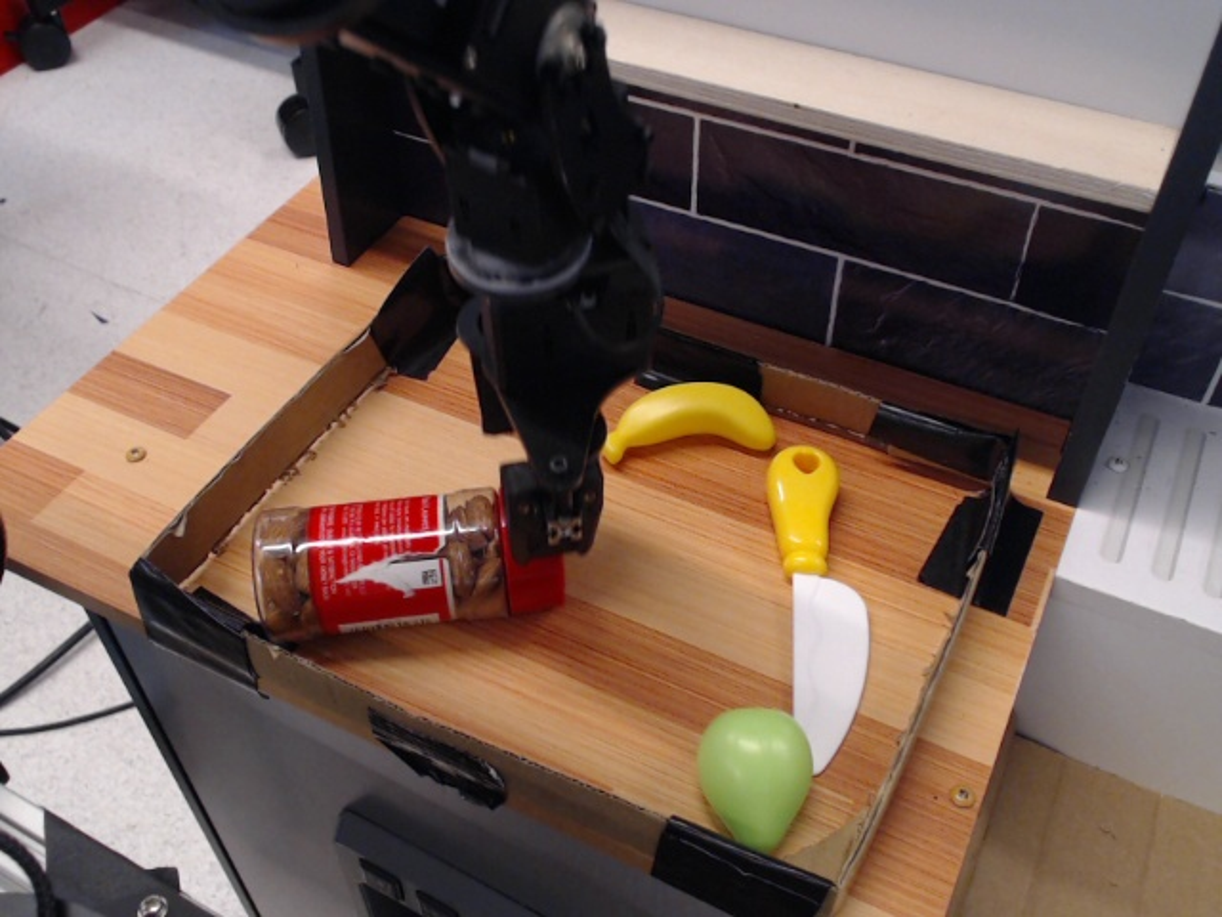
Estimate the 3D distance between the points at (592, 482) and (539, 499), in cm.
1.6
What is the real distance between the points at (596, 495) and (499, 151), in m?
0.109
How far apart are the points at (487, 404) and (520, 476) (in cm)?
7.7
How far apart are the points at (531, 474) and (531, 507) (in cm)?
1.0
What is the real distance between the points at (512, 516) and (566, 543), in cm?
4.0
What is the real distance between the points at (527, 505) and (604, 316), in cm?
6.0
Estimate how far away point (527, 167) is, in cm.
27.9
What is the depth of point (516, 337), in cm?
32.1
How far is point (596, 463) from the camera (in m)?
0.344
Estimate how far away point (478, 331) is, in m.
0.379
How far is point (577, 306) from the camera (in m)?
0.318
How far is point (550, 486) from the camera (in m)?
0.321
